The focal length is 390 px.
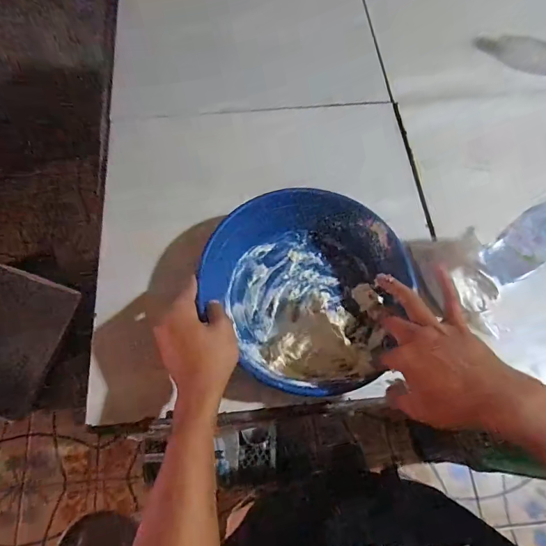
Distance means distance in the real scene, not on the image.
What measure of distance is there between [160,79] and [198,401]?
0.645 meters

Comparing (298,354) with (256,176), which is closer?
(298,354)

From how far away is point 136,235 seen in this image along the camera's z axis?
752mm

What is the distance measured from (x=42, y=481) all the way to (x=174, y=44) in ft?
4.678

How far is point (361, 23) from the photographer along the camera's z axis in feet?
2.389

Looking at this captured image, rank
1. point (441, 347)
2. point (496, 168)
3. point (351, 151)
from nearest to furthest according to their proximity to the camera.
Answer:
point (441, 347), point (351, 151), point (496, 168)

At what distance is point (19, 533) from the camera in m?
1.296

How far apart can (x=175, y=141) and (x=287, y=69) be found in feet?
0.871

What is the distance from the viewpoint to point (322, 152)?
0.778 m

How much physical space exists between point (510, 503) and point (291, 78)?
4.844 feet

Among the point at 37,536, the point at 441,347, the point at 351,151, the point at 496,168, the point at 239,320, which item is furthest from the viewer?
the point at 37,536

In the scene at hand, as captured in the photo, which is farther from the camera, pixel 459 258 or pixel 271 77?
pixel 271 77

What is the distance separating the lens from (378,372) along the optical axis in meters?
0.434

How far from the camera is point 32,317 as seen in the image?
4.637 ft

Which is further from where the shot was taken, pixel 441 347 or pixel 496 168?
pixel 496 168

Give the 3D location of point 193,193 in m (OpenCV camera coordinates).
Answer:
(-0.162, -0.162, 0.802)

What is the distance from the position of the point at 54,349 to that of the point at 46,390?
145 mm

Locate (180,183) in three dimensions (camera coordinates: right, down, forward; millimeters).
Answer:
(-189, -182, 797)

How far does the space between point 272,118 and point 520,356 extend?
606mm

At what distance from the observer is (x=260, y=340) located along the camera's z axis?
0.524 metres

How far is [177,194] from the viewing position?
0.793m

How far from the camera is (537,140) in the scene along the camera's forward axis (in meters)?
0.754

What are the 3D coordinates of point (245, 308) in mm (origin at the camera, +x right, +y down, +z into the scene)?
(-38, 48, 539)
